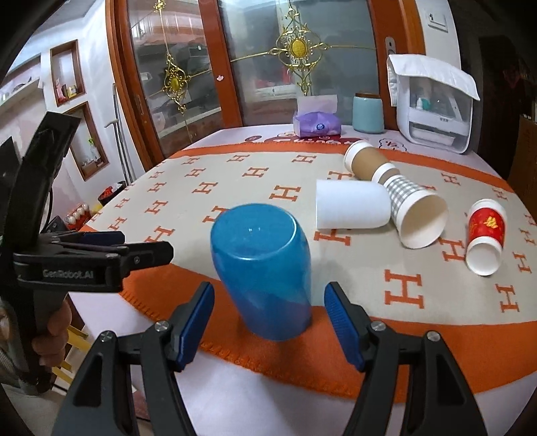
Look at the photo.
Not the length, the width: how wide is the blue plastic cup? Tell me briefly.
0.053 m, roughly.
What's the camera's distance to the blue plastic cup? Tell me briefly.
Around 0.106 m.
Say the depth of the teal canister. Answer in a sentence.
It's about 0.518 m away.
